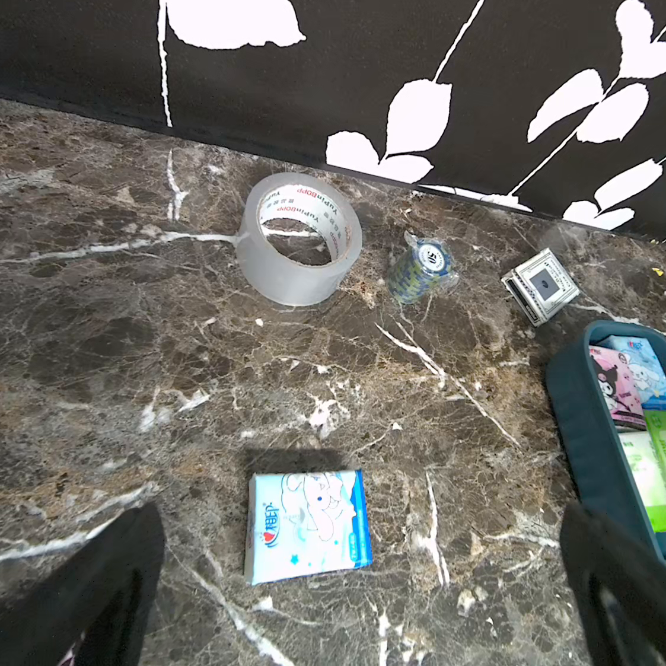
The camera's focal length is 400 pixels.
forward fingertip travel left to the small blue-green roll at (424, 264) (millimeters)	266
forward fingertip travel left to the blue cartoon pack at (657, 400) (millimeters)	244
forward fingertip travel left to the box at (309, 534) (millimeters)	92
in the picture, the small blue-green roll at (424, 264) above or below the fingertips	above
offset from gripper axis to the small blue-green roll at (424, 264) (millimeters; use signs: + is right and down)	(+49, +45)
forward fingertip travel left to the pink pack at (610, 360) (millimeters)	257
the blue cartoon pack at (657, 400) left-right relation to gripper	right
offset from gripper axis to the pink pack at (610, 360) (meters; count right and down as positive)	(+0.23, +0.14)
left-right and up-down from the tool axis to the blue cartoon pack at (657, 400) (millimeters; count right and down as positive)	(+283, +171)
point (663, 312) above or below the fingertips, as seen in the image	above
